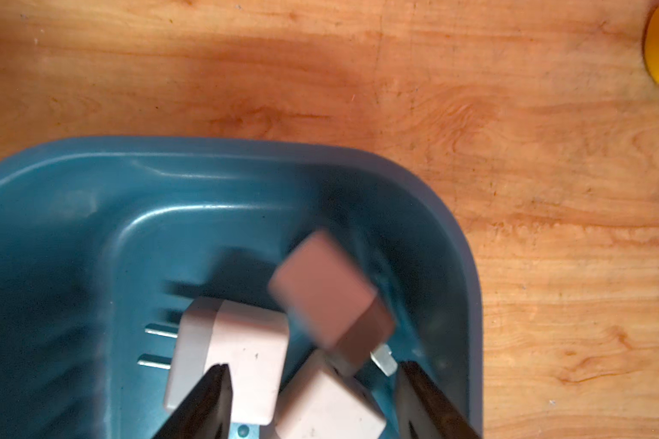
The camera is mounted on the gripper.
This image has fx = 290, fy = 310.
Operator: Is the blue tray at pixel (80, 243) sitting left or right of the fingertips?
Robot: Left
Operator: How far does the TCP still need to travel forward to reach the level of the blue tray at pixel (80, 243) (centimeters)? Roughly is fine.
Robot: 4 cm
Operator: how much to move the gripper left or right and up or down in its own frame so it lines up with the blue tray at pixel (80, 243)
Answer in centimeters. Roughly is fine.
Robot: Left: 10 cm / up: 2 cm
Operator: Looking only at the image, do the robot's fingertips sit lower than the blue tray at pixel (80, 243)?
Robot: Yes
